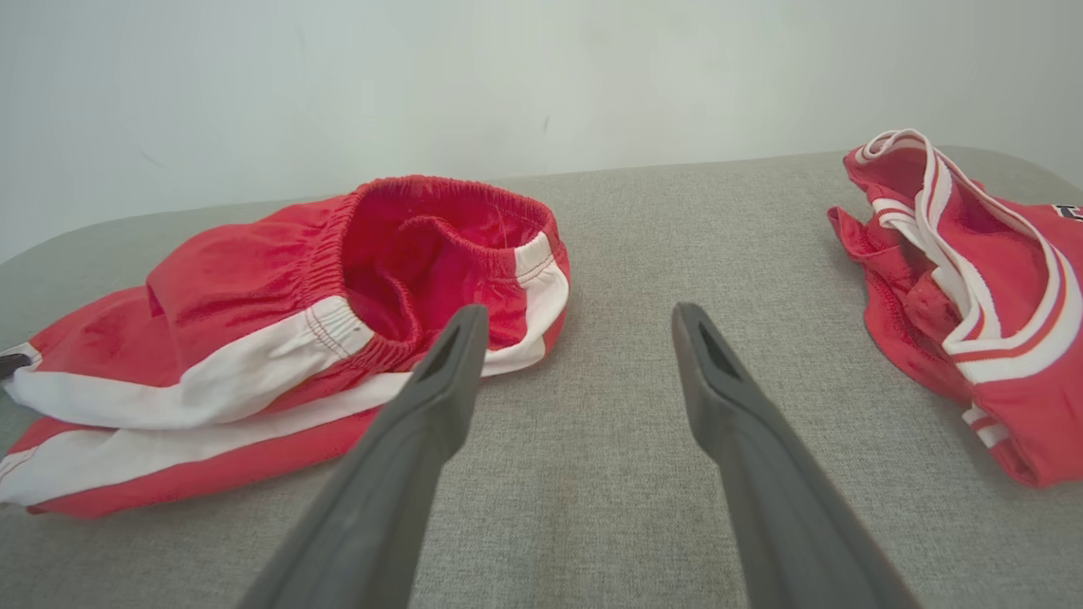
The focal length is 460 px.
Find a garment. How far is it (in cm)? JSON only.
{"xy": [210, 381], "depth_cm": 16.9}
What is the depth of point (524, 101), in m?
0.532
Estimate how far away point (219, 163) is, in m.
0.610
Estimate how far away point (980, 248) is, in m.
0.209
